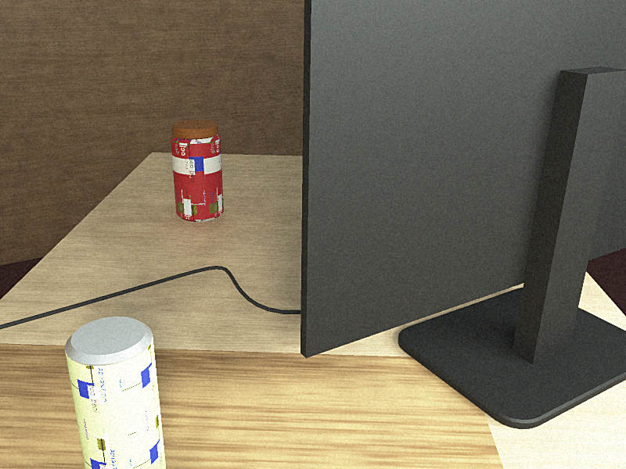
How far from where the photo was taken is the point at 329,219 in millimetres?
414

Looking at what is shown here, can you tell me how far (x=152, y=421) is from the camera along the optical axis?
0.397m

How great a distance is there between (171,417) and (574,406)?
0.350m

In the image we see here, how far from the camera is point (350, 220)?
0.424 m

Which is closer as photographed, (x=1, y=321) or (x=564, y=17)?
(x=564, y=17)

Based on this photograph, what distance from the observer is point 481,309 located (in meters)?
0.668

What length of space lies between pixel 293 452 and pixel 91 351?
0.625ft

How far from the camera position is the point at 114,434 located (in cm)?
38.0

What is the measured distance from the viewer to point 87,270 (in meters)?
0.762

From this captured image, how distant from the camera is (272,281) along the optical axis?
2.445 ft

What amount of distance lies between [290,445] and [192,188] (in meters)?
0.501

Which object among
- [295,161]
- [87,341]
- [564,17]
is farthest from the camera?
[295,161]

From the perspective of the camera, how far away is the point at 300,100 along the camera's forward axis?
3402 millimetres

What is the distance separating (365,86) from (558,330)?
332 millimetres

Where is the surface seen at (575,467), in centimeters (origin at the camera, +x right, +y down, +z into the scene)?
(20.3, 18.0, 46.6)

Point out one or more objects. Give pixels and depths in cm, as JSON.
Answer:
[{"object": "jar", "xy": [197, 170], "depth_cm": 88.2}]

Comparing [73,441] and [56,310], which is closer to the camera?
[73,441]

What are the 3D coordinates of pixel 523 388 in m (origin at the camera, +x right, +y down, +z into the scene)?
(0.189, 0.138, 0.540)
